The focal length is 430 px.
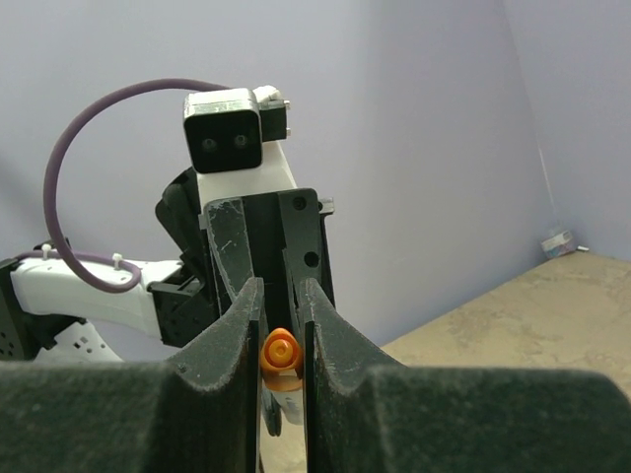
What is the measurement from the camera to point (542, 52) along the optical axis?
78.5 centimetres

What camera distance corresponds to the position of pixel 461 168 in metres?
0.840

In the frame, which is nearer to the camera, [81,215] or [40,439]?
[40,439]

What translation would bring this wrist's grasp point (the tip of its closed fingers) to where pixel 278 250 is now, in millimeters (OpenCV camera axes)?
(-9, -10, 82)

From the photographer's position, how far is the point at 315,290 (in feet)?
0.422

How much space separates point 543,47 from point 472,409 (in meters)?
0.914

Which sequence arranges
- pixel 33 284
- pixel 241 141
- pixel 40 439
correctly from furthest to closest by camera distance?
1. pixel 33 284
2. pixel 241 141
3. pixel 40 439

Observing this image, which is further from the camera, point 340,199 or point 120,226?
point 340,199

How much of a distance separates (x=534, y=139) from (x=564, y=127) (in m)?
0.070

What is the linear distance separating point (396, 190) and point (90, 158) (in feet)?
1.754

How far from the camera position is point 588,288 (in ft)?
2.415

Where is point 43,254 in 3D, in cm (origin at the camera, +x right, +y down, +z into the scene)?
(-27.7, 1.9, 41.3)

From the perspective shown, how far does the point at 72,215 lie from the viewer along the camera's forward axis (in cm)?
66.1

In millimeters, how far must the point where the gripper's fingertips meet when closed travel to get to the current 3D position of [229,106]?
115

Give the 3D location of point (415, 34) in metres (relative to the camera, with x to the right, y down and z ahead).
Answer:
(0.176, -0.357, 0.770)

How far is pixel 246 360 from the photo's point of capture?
0.082 meters

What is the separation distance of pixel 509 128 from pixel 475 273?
29.2 cm

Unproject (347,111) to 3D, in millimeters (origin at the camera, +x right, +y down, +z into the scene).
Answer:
(55, -219, 759)

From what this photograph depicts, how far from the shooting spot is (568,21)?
0.718m

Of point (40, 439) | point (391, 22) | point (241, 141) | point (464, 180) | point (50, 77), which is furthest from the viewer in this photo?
point (464, 180)

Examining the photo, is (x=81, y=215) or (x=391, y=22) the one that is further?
(x=391, y=22)

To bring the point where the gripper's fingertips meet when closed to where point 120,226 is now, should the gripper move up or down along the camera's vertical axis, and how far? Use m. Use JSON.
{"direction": "up", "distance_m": 0.035}

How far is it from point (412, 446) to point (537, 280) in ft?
2.892

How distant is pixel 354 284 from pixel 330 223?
5.05 inches

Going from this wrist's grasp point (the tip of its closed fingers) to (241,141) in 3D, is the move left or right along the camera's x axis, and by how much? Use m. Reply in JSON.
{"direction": "left", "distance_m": 0.029}

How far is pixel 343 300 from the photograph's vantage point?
2.694 feet

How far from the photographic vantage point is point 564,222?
90.2cm
